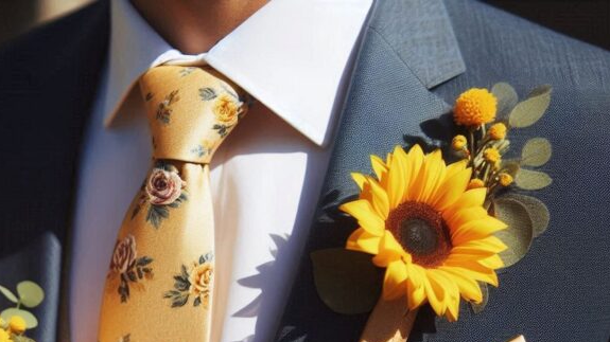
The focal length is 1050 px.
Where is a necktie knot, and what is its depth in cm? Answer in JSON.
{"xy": [189, 112], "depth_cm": 61.4}
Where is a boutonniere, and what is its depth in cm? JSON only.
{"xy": [432, 239], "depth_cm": 56.4}
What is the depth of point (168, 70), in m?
0.632
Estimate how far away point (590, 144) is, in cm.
61.0
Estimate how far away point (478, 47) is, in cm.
64.2
